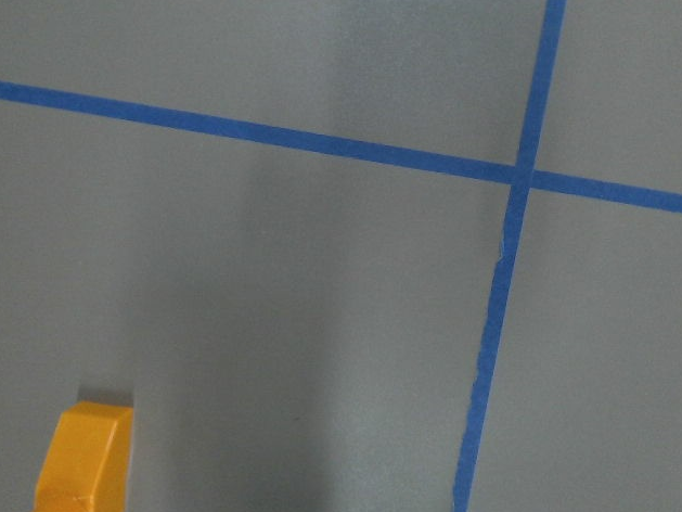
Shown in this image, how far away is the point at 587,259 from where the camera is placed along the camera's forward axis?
0.883 feet

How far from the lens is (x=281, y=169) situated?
0.272 meters

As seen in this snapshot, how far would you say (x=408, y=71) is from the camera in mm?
267

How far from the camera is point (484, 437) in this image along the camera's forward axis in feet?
0.909

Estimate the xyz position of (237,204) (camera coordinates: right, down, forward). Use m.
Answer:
(-0.056, -0.028, 0.274)

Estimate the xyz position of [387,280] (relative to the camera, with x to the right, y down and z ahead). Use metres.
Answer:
(0.025, 0.013, 0.274)

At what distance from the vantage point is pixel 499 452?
0.909 ft

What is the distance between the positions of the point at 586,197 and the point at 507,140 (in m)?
0.052

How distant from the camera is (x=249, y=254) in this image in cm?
27.6

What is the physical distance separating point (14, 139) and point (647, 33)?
0.346 m

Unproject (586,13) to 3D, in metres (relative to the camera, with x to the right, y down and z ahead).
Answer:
(0.129, -0.127, 0.261)

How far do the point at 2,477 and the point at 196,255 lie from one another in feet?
0.569

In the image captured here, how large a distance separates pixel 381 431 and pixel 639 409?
0.141 meters

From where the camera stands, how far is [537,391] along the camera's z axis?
0.274 meters

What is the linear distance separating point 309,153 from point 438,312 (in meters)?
0.112

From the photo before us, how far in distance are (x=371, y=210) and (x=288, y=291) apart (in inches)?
2.48

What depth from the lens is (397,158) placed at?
0.270m

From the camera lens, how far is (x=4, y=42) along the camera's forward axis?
0.274 meters
